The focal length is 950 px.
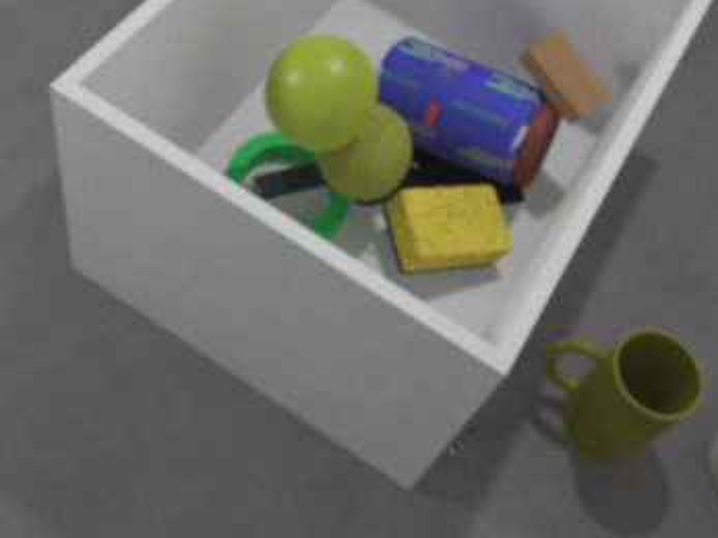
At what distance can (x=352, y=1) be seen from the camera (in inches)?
35.73

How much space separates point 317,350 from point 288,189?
18.3cm

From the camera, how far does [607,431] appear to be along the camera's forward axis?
0.695m

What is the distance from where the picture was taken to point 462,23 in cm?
87.2

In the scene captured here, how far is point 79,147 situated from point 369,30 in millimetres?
396

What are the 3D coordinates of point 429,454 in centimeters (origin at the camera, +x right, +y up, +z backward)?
(4.6, -12.0, -63.3)

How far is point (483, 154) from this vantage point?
2.505 ft

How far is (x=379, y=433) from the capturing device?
25.64 inches

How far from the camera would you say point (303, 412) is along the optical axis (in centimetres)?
69.7

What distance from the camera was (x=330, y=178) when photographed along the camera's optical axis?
28.10 inches

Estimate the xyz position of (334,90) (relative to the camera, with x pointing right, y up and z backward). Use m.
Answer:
(-0.016, 0.118, -0.625)

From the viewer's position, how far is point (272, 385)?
27.20 inches

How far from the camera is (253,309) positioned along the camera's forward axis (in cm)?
61.3

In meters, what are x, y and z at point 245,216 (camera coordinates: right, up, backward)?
(-0.063, 0.029, -0.529)

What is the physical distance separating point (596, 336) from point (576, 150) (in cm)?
18.6
